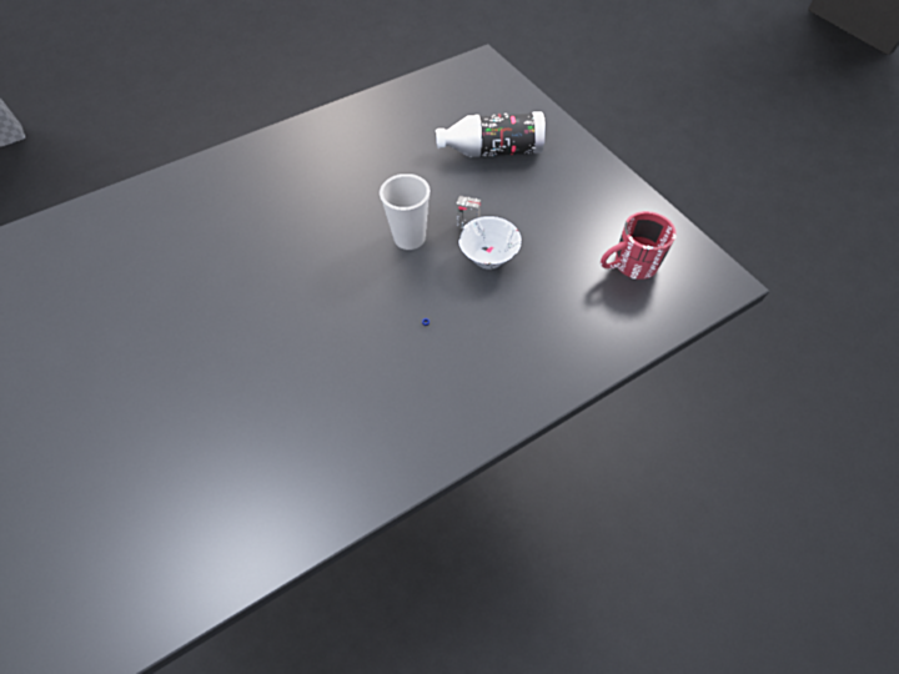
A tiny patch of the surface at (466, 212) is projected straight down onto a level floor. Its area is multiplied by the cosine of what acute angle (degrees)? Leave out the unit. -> 89
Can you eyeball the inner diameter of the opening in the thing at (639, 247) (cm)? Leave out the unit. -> 6.6
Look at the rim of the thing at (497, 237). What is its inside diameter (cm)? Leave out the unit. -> 8.7
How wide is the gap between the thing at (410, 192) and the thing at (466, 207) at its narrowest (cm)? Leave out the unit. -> 4.7
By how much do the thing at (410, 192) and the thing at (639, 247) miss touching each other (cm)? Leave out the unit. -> 26.7
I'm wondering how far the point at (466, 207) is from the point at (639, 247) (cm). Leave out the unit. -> 26.6
